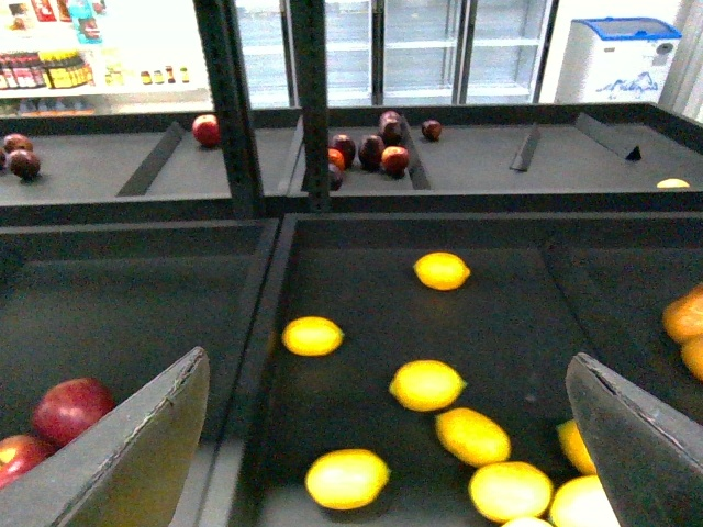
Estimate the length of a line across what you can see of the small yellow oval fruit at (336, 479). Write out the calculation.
Actual size ≈ 8.7 cm
Endpoints: (305, 479), (388, 479)
Size in the image = 388 - 305 = 83 px
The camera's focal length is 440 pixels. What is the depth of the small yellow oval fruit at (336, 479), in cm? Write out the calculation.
Distance = focal length · actual size / size in the image = 440 · 8.7 / 83 = 46.1 cm
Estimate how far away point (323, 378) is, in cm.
61.9
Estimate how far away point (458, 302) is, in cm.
75.6
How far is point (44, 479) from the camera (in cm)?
6.2
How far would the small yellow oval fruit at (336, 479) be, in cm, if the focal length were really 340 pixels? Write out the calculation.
Distance = focal length · actual size / size in the image = 340 · 8.7 / 83 = 35.6 cm
